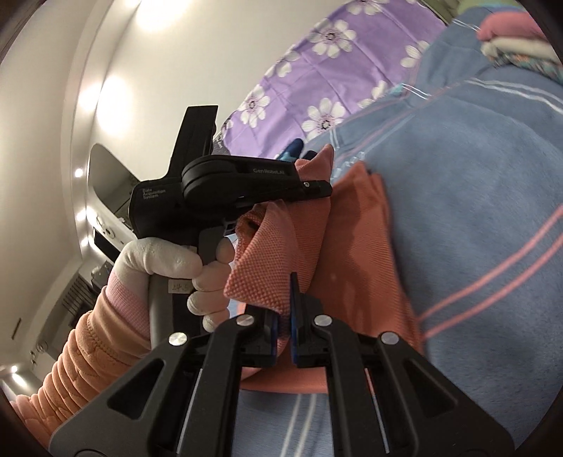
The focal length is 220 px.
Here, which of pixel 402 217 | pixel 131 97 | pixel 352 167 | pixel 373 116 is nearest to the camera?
pixel 402 217

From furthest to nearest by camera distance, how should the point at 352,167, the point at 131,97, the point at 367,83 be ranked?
the point at 131,97, the point at 367,83, the point at 352,167

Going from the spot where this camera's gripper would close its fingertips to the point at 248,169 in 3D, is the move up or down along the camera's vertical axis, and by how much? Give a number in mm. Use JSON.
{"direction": "up", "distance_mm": 68}

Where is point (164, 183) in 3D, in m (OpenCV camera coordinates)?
(-0.068, -0.023, 0.110)

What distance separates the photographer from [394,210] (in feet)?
0.630

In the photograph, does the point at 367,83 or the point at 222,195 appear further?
the point at 367,83

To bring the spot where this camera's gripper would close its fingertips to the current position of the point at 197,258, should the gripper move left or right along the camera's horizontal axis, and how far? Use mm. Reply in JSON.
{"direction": "left", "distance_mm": 54}

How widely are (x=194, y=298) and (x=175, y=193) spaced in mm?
65

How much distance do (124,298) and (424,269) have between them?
21.7 cm

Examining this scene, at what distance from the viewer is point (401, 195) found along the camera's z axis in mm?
195

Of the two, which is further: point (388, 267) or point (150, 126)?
point (150, 126)

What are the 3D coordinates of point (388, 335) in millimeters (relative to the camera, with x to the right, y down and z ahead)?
(41, 44, 68)

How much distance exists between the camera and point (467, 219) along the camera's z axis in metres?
0.117

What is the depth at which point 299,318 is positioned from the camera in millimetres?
84

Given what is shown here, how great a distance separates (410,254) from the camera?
0.149 metres

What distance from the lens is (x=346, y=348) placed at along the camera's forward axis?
63mm

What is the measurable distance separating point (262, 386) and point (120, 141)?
244.0 centimetres

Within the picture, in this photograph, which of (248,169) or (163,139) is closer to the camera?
(248,169)

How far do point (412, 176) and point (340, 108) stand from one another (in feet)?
2.737

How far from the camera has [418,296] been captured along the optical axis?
0.395 ft

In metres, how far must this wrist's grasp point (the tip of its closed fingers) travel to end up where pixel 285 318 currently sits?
0.035

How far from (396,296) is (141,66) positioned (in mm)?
2108

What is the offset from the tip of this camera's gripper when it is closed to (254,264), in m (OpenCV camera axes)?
(-0.015, -0.016, -0.022)

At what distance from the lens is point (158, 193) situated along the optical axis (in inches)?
4.22

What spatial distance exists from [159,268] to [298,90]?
3.587ft

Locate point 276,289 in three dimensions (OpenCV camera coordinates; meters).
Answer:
(-0.003, 0.033, 0.101)

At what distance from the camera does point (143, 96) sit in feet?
4.331
